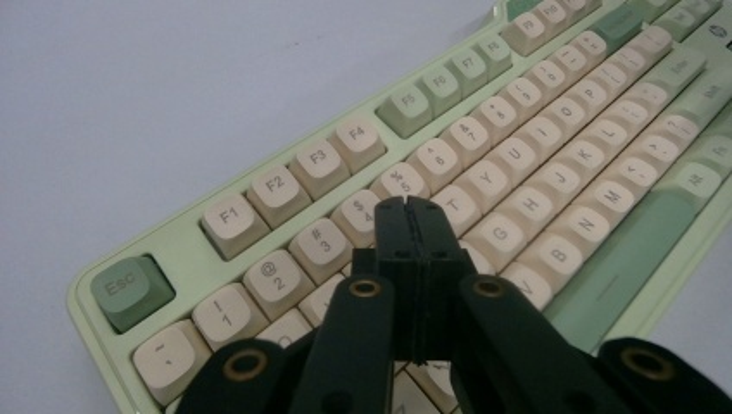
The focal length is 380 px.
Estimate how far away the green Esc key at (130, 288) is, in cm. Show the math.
True span ≈ 1.9 cm
Endpoints: (114, 265), (148, 315)
Span in the image = √((148 - 114)² + (315 - 265)²) = 60 px
Distance from the camera = focal length · true span / span in the image = 380 · 1.9 / 60 = 12.0 cm
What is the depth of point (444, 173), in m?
0.145
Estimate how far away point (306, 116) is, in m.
0.203
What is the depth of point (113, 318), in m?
0.113
